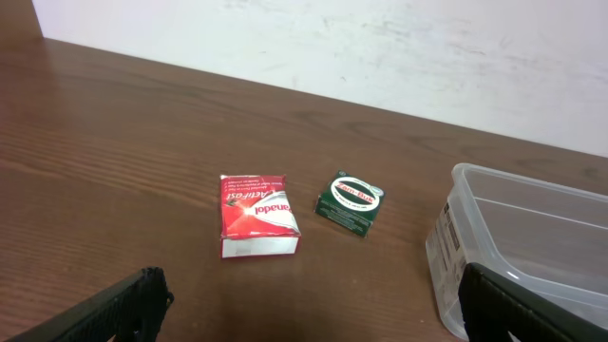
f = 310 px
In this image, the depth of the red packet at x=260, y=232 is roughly 268 millimeters.
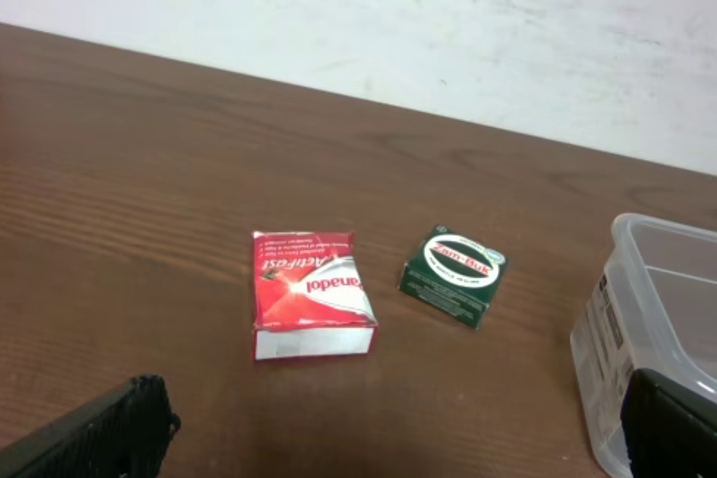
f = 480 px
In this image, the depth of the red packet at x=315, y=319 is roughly 267 millimeters.
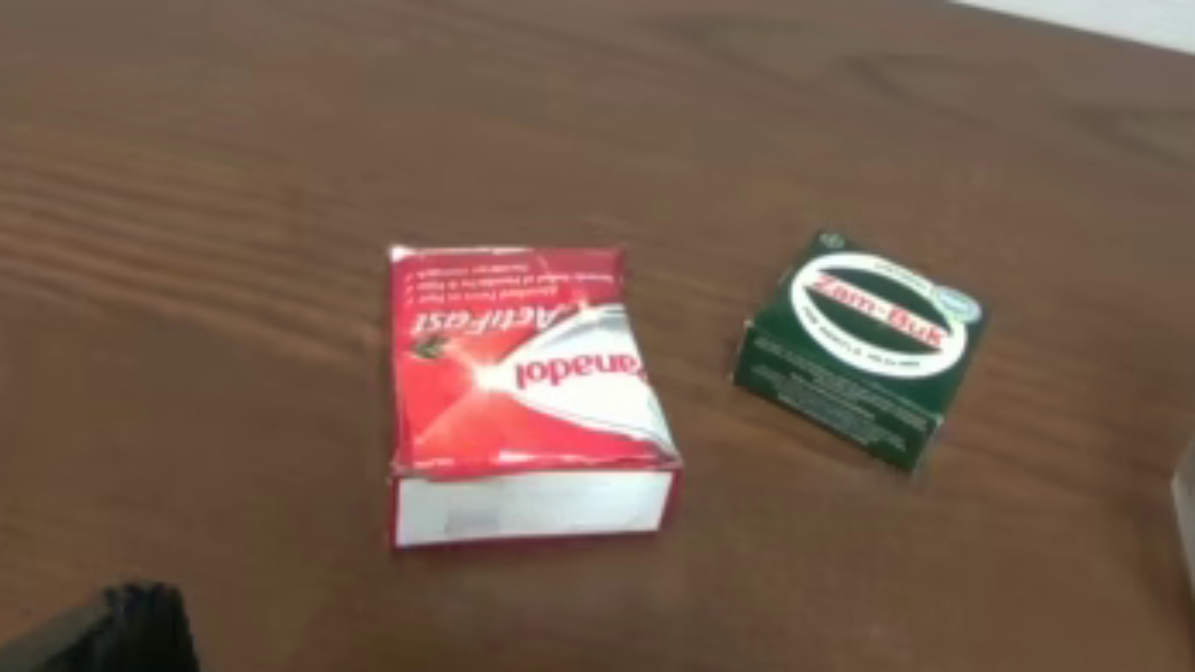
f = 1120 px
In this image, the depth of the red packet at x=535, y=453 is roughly 267 millimeters.
